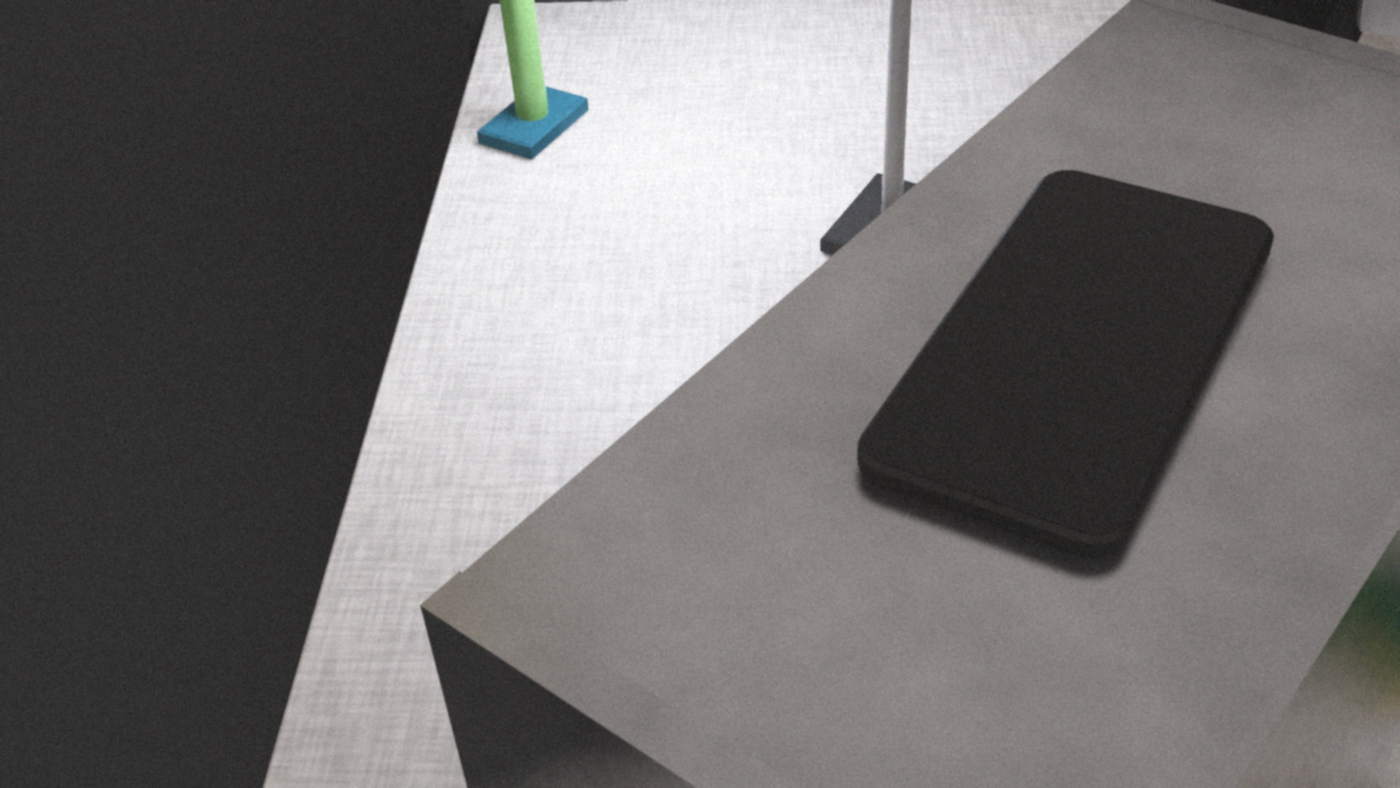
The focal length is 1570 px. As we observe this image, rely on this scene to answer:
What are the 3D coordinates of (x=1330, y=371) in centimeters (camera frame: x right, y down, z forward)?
(17.9, -0.6, 44.4)

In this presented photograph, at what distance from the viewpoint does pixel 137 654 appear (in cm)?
172.1

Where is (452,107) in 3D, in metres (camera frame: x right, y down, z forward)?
(-0.401, -0.464, 2.540)

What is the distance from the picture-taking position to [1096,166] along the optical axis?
0.526 meters

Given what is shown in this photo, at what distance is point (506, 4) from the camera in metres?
1.185

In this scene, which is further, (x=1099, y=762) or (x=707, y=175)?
(x=707, y=175)

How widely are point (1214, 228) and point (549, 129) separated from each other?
2.706 feet

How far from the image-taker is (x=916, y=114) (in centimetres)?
125.9

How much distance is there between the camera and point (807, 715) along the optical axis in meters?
0.365

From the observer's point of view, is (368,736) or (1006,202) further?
(368,736)

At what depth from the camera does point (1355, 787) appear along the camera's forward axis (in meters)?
0.652

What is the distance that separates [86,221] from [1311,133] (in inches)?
84.41

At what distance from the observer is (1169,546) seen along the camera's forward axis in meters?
0.399

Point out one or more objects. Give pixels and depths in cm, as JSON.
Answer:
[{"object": "phone", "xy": [1070, 362], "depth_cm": 44.0}]

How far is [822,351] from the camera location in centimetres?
46.2

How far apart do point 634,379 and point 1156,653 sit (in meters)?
0.683

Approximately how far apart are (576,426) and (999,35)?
0.581 m
